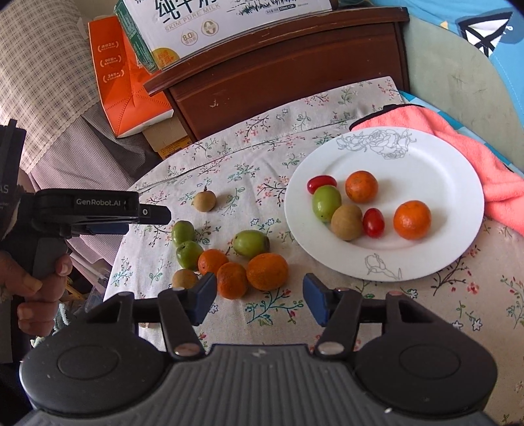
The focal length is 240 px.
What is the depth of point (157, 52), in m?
0.342
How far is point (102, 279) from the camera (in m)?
0.720
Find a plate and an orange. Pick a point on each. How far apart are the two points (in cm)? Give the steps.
Plate: pixel (458, 157), depth ≈ 18.2 cm
Orange: pixel (267, 267), depth ≈ 18.4 cm
Difference in the image plane ≈ 22.4 cm
Depth difference = 18.4 − 18.2 = 0.2 cm
Distance = √(difference in the image plane² + depth difference²) = √(22.4² + 0.2²) = 22.4 cm
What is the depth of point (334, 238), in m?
0.200
